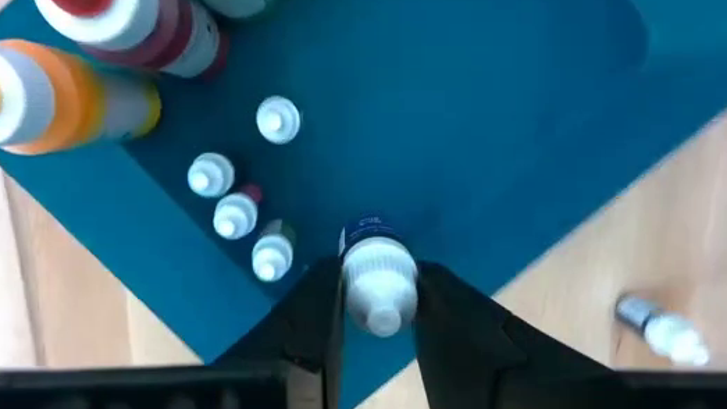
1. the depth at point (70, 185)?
Roughly 16.3 centimetres.
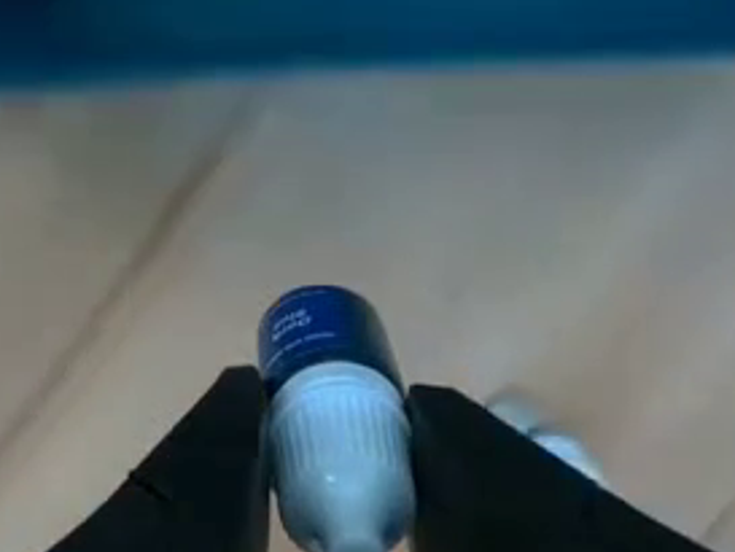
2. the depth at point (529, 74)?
Roughly 22.5 centimetres.
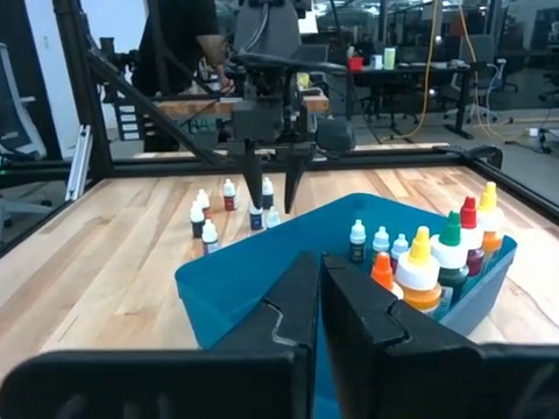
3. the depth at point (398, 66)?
Roughly 330.9 centimetres.
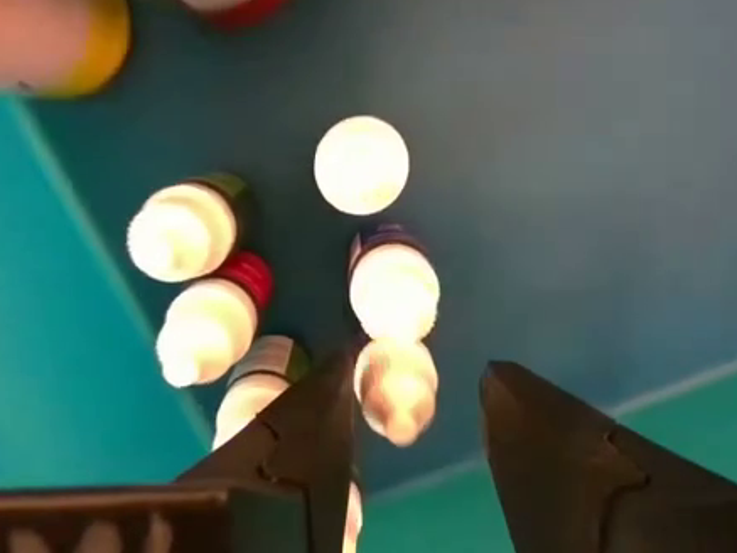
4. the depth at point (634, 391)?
Roughly 15.3 centimetres.
